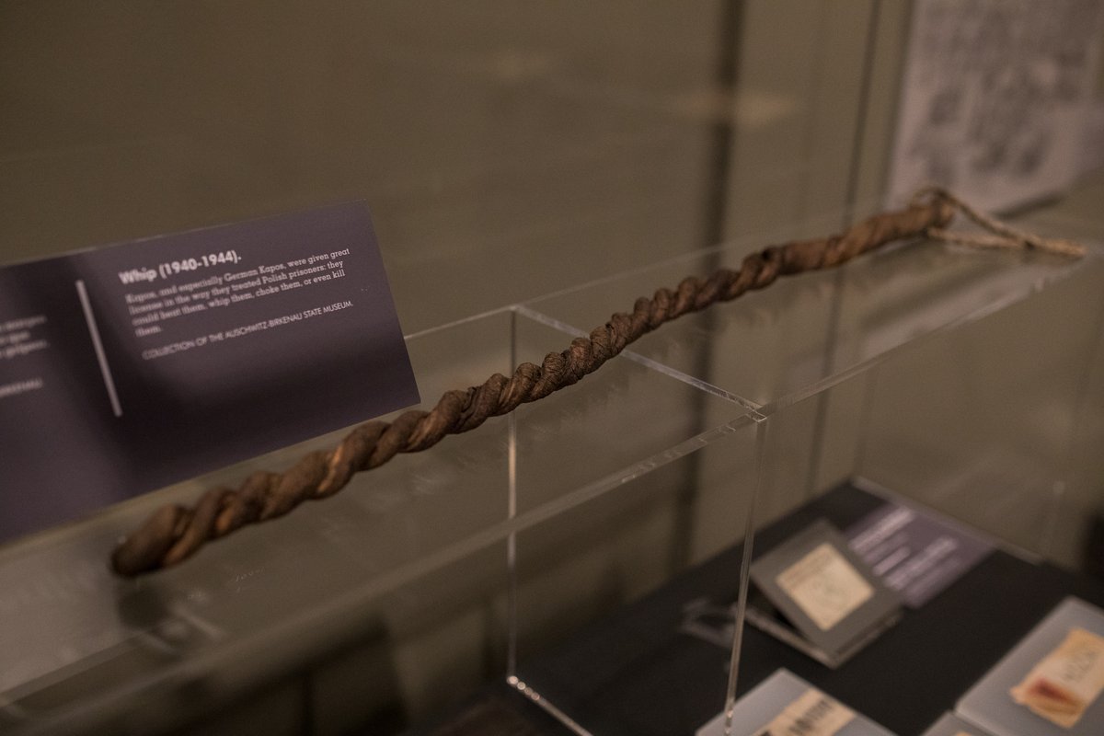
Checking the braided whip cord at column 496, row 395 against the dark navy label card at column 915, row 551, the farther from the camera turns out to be the dark navy label card.
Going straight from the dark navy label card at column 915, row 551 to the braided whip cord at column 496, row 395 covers 0.623 m.
